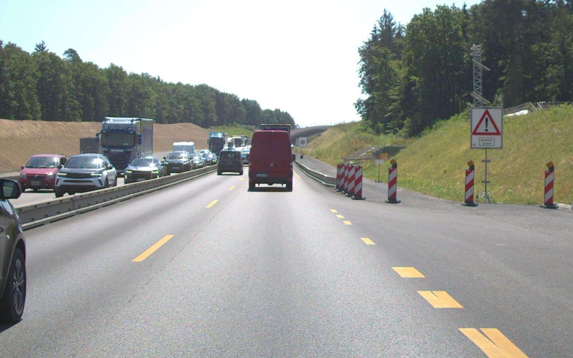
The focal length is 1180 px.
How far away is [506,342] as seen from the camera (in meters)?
9.87

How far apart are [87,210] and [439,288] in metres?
17.3

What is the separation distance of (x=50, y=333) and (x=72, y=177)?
3180cm

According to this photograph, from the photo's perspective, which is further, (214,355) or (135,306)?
(135,306)

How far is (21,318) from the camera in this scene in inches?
433

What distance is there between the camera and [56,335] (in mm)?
9993

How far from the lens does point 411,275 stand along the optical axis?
1533 cm

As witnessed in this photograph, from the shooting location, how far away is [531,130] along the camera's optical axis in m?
65.2

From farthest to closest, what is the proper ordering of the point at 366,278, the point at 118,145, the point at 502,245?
the point at 118,145 > the point at 502,245 > the point at 366,278

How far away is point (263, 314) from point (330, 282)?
3.08m

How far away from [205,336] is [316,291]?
3.52 metres

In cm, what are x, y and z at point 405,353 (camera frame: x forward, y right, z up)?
(930, 94, -137)

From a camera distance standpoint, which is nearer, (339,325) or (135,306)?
(339,325)

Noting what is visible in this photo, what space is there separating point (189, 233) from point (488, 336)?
13661 mm

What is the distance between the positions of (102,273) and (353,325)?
5.40m

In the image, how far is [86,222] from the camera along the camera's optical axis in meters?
26.4

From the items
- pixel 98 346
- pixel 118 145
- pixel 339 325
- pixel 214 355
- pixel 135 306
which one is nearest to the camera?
pixel 214 355

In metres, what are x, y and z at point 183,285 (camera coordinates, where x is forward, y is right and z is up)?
(14.16, -1.24, -1.27)

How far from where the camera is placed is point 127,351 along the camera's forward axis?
30.4ft

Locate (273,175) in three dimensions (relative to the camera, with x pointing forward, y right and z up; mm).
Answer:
(50814, -551, 126)

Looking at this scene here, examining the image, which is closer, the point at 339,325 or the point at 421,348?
the point at 421,348

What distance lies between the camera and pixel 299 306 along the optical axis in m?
11.9

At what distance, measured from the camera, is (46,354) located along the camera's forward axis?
9095 millimetres
